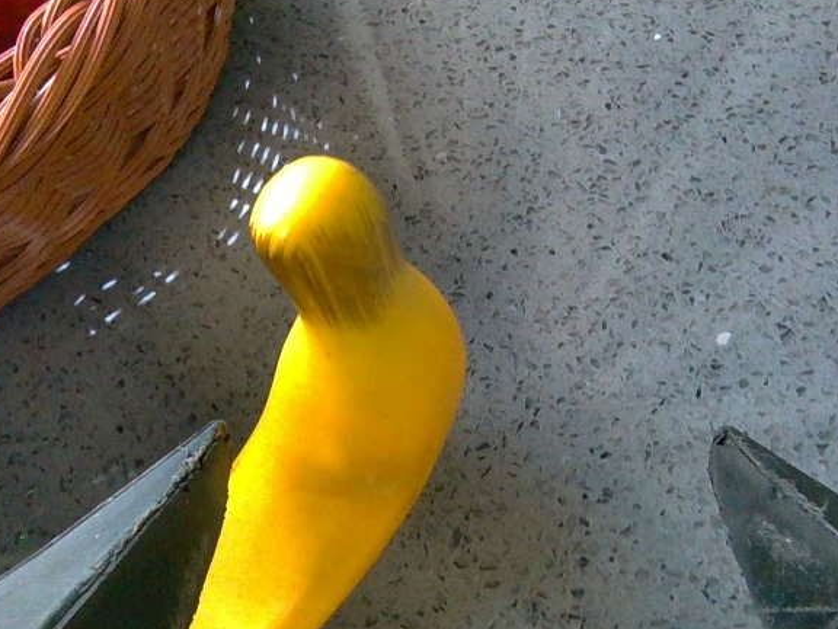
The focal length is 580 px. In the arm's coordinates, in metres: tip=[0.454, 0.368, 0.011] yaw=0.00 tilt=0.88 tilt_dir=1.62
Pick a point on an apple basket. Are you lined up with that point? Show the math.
Apple basket: pixel (85, 109)
Where the gripper would land if it went straight down: (463, 471)
Offset right in the image ≈ -0.080 m
Offset up in the image ≈ 0.068 m
Image right, in the arm's axes = (cos(yaw), sin(yaw)) = (cos(0.00), sin(0.00)) = (1.000, 0.000)
Image up, in the arm's axes = (-sin(yaw), cos(yaw)) = (0.000, 1.000)
Move = offset right × image right + offset up × image up = -0.080 × (1.000, 0.000) + 0.068 × (0.000, 1.000) = (-0.080, 0.068) m
Target = tip + move = (0.454, 0.368) + (-0.080, 0.068) = (0.374, 0.436) m
Length of the move = √((-0.080)² + 0.068²) = 0.105 m
Lined up (within 0.02 m)? 0.105 ≥ 0.02, so no
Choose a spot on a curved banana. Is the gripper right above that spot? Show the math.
Curved banana: pixel (333, 465)
Where the gripper would land if it went straight down: (463, 471)
Offset right in the image ≈ -0.025 m
Offset up in the image ≈ -0.003 m
Image right, in the arm's axes = (cos(yaw), sin(yaw)) = (cos(0.00), sin(0.00)) = (1.000, 0.000)
Image up, in the arm's axes = (-sin(yaw), cos(yaw)) = (0.000, 1.000)
Move = offset right × image right + offset up × image up = -0.025 × (1.000, 0.000) + (-0.003) × (0.000, 1.000) = (-0.025, -0.003) m
Target = tip + move = (0.454, 0.368) + (-0.025, -0.003) = (0.429, 0.365) m
Length of the move = √((-0.025)² + (-0.003)²) = 0.025 m
Lined up (within 0.02 m)? 0.025 ≥ 0.02, so no
